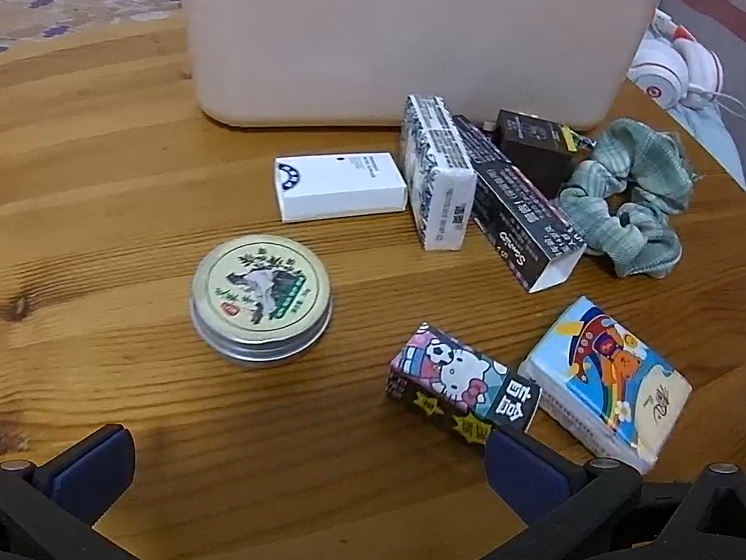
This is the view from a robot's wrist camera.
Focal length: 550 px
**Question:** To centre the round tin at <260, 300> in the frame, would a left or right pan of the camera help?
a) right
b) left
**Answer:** b

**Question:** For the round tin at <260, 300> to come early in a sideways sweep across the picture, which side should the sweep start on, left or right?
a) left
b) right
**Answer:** a

